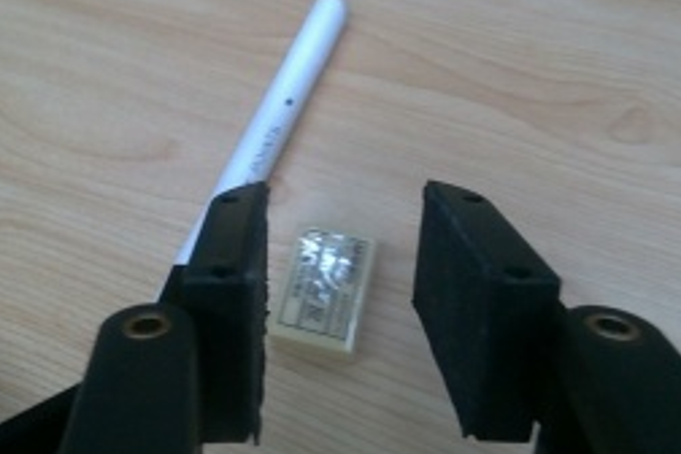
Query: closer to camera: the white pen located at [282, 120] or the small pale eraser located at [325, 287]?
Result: I'd say the small pale eraser.
